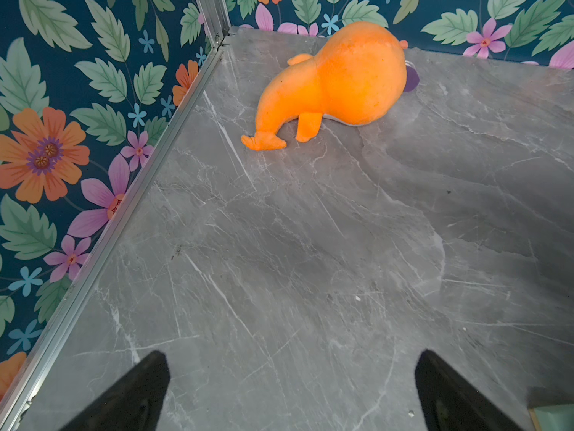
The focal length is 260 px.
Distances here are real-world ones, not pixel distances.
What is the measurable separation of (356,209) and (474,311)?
6.23 inches

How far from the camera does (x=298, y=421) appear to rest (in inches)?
9.31

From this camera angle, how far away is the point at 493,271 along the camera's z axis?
271 mm

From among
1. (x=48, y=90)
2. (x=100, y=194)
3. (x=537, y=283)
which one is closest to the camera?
(x=537, y=283)

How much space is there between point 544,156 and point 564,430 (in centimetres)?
28.4

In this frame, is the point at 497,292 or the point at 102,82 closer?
the point at 497,292

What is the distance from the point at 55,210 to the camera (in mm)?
324

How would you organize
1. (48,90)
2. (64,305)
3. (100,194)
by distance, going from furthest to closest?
(100,194), (64,305), (48,90)

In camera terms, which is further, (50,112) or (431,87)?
(431,87)

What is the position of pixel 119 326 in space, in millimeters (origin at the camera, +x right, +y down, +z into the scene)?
(-183, 114, 288)

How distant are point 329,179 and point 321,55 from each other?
0.469 ft

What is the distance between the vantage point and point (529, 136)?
33.5 centimetres

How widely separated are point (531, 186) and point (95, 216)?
0.574 m

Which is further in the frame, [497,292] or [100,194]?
[100,194]

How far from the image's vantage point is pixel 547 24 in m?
0.353

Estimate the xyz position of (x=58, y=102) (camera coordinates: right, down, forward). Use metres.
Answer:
(-0.260, -0.121, 0.304)

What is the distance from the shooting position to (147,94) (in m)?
0.410

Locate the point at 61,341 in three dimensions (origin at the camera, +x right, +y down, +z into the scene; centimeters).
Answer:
(-24.6, 12.9, 28.9)

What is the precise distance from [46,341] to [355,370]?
34.5cm

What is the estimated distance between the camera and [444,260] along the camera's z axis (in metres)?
0.280

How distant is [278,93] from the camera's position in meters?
0.339

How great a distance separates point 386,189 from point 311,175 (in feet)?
0.322

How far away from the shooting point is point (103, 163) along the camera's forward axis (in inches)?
14.50
